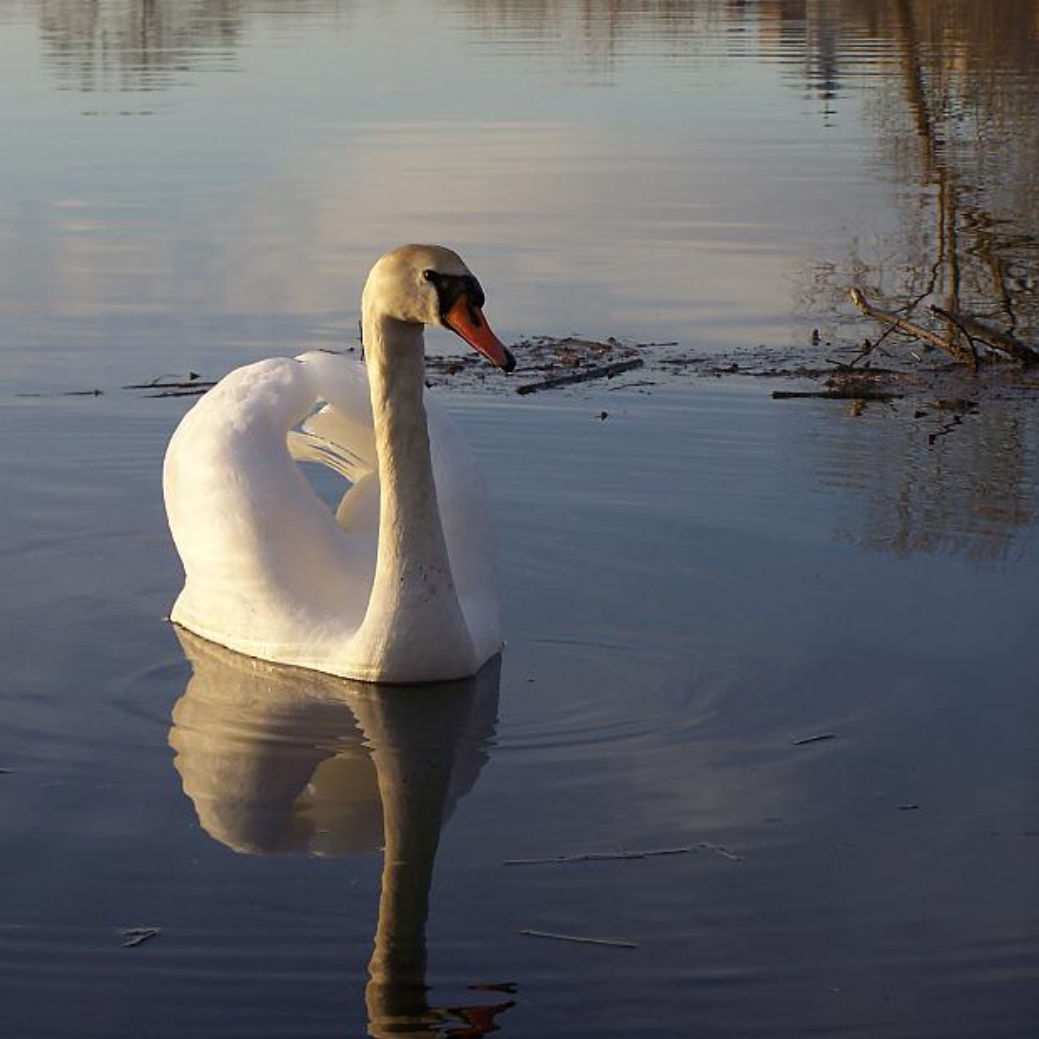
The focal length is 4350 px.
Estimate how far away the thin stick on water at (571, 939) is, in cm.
1021.4
